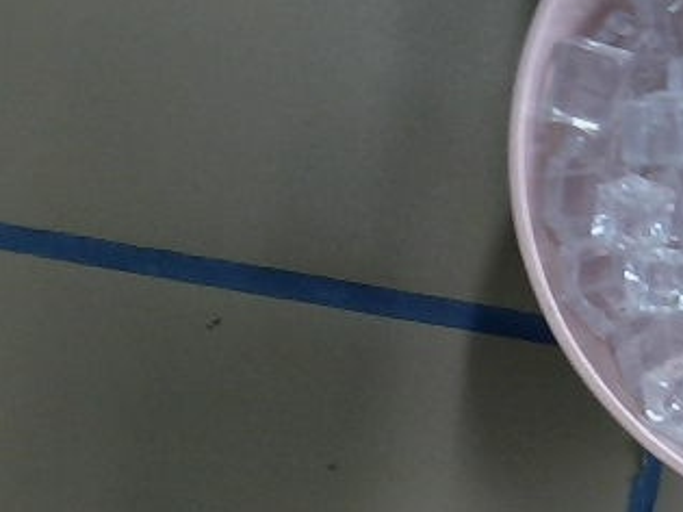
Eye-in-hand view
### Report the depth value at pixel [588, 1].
Pixel [588, 1] sits about 28.9cm away.

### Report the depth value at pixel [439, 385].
Pixel [439, 385] sits about 35.2cm away.

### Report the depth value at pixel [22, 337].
Pixel [22, 337] sits about 36.8cm away.

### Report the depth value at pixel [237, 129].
Pixel [237, 129] sits about 37.1cm away.

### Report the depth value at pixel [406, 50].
Pixel [406, 50] sits about 36.9cm away.

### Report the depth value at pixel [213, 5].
Pixel [213, 5] sits about 37.8cm away.

